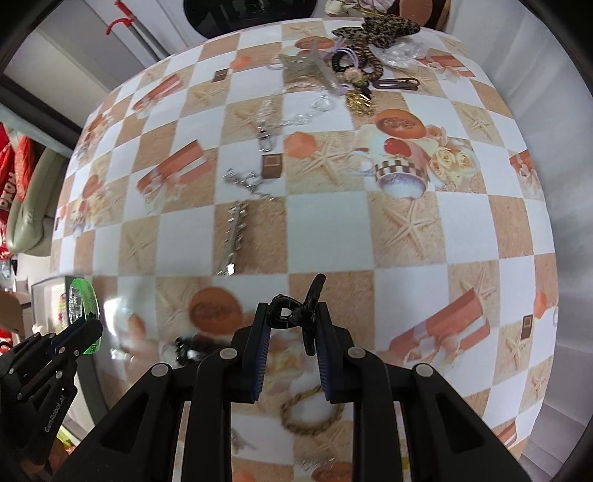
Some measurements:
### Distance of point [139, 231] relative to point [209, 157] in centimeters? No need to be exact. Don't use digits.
eleven centimetres

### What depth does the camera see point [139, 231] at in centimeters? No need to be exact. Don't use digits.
twenty-one centimetres

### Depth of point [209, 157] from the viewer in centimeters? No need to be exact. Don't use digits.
twenty centimetres

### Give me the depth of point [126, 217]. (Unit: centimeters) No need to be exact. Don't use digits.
twenty-one centimetres

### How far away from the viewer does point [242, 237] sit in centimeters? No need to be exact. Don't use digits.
nineteen centimetres

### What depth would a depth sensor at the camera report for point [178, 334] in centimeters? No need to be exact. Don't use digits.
eighteen centimetres

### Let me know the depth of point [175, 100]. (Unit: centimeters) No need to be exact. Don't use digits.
twenty-three centimetres

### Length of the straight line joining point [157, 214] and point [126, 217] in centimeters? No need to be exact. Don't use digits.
five centimetres

